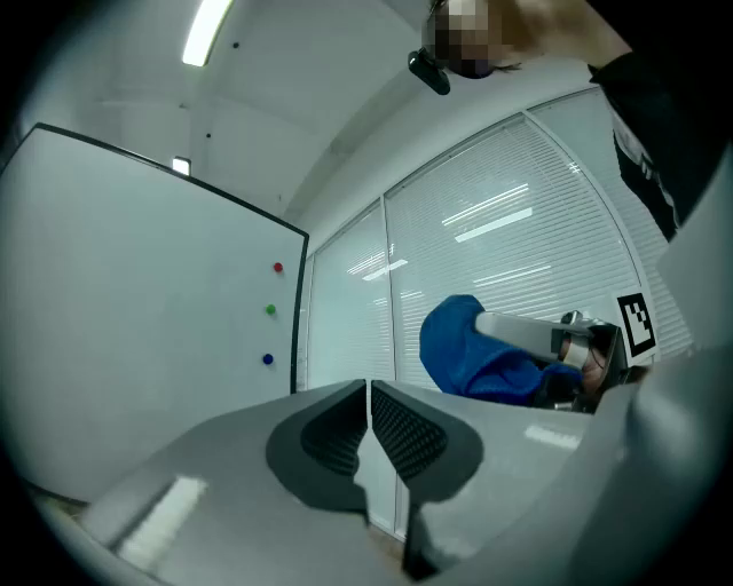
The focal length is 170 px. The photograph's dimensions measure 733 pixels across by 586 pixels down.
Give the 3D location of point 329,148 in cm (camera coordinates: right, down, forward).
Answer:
(-43.8, -166.1, 161.0)

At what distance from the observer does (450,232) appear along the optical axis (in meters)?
0.80

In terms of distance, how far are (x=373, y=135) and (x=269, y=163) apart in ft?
4.15

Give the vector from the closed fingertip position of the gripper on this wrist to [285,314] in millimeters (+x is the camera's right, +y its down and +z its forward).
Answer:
(-260, 11, 392)

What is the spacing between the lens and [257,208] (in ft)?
1.52

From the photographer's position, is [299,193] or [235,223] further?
[299,193]

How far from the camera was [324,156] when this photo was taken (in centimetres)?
169.9

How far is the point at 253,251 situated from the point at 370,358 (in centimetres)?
83.2

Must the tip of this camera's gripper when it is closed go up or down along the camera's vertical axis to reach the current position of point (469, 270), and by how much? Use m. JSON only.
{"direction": "up", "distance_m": 0.155}

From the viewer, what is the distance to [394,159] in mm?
1226

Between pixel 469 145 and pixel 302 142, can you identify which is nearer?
pixel 469 145

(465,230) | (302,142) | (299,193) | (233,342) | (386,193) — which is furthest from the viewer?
(299,193)

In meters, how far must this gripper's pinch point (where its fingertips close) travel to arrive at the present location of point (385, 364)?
0.88

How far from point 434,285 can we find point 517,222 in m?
0.48

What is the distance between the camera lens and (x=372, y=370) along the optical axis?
38.06 inches

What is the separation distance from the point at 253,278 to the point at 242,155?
2.16 meters

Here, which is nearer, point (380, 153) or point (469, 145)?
point (469, 145)

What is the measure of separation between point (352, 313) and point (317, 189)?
1927mm

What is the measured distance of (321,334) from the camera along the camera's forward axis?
143.9 centimetres

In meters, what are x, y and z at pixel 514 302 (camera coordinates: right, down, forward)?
(0.572, 0.037, 0.554)

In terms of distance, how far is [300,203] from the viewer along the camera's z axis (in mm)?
2301

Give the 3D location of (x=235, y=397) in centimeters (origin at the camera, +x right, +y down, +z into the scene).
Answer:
(-33.5, 26.5, 33.5)

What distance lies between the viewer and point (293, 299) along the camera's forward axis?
533 millimetres

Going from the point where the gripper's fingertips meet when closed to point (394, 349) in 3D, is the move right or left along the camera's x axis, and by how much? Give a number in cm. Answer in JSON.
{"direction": "right", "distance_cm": 13.2}

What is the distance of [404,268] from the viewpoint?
95.3cm

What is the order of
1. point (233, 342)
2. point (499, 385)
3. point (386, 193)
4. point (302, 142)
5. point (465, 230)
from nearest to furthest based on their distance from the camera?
point (499, 385) → point (233, 342) → point (465, 230) → point (386, 193) → point (302, 142)

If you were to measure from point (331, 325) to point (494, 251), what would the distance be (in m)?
1.18
